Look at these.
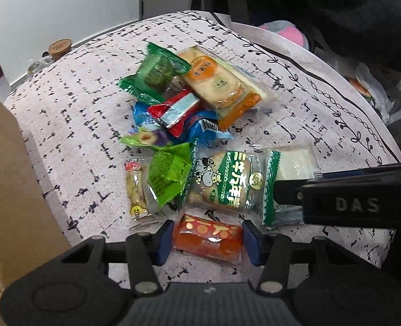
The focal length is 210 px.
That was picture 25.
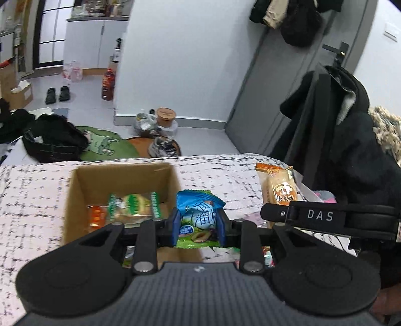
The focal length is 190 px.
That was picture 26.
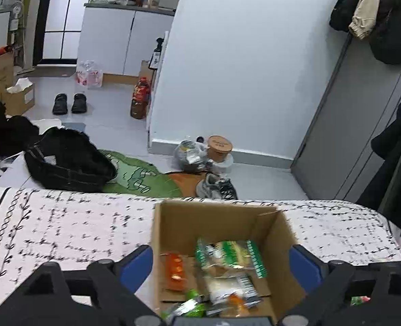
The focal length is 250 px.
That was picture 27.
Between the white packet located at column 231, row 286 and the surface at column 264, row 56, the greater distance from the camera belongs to the surface at column 264, row 56.
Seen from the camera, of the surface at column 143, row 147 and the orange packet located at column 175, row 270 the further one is the surface at column 143, row 147.
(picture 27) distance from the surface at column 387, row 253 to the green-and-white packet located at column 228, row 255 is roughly 0.369 meters
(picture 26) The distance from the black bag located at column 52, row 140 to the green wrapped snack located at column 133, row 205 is 0.805 meters.
